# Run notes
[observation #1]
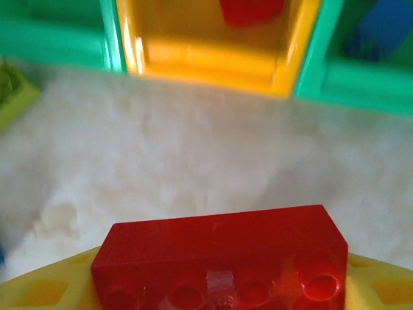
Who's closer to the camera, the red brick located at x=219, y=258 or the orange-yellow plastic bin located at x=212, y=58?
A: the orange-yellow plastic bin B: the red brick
B
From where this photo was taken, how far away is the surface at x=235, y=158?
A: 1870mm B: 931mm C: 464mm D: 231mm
D
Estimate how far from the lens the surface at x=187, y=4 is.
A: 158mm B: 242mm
B
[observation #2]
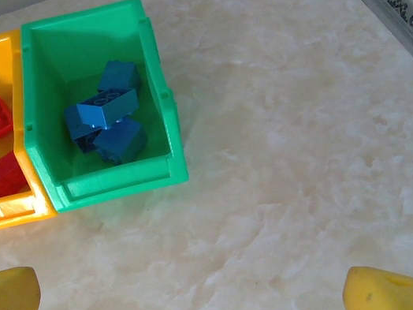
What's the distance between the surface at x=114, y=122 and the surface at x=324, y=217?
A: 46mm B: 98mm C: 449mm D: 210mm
D
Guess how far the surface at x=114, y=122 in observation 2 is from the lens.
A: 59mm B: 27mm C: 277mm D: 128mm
C
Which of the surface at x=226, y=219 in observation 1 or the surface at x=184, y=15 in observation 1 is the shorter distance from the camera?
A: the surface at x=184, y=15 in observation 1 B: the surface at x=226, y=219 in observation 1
B
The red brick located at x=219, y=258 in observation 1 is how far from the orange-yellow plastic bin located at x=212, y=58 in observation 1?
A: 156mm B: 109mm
A
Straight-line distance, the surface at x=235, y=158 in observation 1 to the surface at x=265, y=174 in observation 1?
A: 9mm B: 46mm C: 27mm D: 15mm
C
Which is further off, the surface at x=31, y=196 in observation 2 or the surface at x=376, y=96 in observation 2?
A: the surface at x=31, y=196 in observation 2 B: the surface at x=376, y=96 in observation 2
B
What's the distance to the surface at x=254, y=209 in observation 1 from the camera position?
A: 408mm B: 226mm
B
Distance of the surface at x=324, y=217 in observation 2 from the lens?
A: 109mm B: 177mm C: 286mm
C
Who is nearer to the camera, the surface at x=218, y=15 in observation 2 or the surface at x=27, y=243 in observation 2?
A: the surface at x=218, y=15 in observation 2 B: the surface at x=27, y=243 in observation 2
B
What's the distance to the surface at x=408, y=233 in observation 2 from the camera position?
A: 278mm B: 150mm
A
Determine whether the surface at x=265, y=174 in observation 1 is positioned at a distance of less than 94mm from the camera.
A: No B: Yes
A
